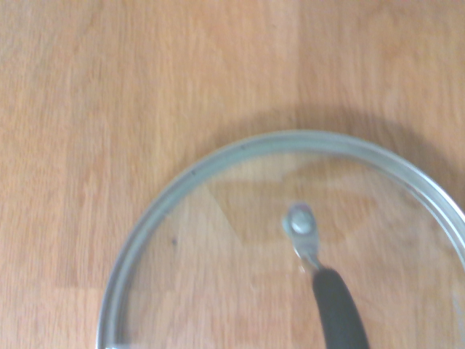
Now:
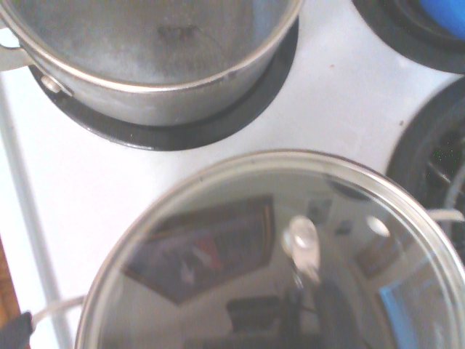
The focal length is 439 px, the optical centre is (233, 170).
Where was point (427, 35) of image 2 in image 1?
out of view
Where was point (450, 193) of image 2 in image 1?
out of view
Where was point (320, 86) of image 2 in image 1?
out of view
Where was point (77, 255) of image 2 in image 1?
out of view
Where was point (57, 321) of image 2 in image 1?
out of view
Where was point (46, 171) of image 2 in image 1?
out of view
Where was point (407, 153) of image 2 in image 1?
out of view
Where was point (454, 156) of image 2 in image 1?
out of view
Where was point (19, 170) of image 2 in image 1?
out of view
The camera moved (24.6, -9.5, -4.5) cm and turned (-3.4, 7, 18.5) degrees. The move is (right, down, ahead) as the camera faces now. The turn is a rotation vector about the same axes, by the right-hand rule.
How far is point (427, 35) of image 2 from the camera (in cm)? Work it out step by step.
Match in image 1: out of view, so can't triangulate
Depth ≈ 31.2 cm
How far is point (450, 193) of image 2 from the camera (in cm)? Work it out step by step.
Match in image 1: out of view, so can't triangulate
Depth ≈ 30.0 cm
